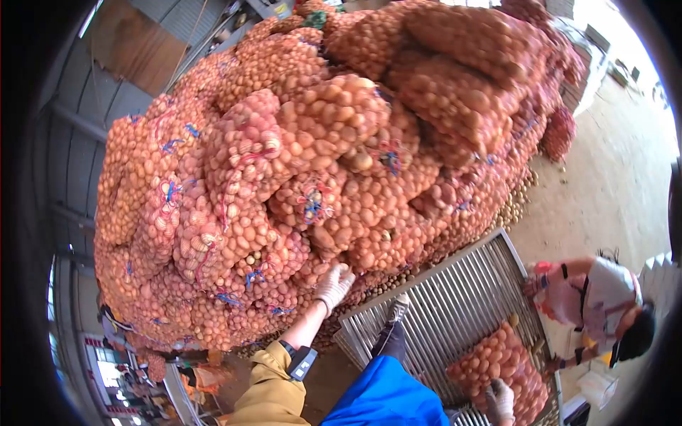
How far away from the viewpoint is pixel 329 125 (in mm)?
713

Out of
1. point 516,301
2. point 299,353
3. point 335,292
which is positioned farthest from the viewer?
point 516,301

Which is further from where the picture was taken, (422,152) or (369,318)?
(369,318)

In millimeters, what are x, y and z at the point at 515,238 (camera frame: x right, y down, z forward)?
(1540, 245, 1641)

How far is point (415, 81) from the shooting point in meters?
0.704

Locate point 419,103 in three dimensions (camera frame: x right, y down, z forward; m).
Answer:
(0.238, -0.393, 0.690)

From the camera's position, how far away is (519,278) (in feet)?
2.805

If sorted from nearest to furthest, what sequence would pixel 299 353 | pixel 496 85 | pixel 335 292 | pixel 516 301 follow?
1. pixel 299 353
2. pixel 335 292
3. pixel 496 85
4. pixel 516 301

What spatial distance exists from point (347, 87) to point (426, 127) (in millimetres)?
359

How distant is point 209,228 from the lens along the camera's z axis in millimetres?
682

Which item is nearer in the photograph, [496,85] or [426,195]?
[496,85]

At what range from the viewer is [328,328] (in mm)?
2053

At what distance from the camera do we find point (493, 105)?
543 mm

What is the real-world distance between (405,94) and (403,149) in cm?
22.7

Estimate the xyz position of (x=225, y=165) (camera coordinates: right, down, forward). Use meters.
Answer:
(-0.463, -0.172, 0.686)

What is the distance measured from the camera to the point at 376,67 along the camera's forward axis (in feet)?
2.931

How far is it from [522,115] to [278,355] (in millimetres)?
1152

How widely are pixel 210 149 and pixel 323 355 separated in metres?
2.179

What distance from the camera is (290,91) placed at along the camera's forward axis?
996mm

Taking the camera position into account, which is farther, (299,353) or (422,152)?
(422,152)

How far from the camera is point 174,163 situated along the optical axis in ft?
2.583

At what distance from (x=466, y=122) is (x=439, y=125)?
0.105 m

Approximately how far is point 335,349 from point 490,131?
87.13 inches
